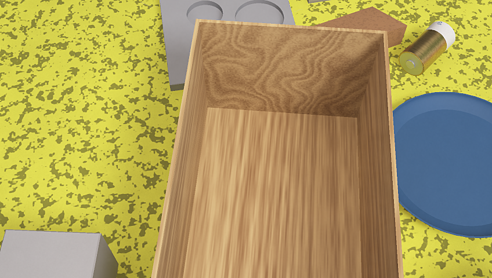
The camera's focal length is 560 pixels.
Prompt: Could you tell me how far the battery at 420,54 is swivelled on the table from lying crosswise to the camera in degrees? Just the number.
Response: 46

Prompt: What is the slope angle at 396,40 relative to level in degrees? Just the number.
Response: 90

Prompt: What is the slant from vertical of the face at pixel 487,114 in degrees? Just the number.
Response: 62

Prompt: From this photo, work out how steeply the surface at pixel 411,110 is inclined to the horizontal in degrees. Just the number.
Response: 29

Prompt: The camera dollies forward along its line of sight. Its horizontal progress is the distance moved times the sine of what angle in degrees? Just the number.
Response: 32

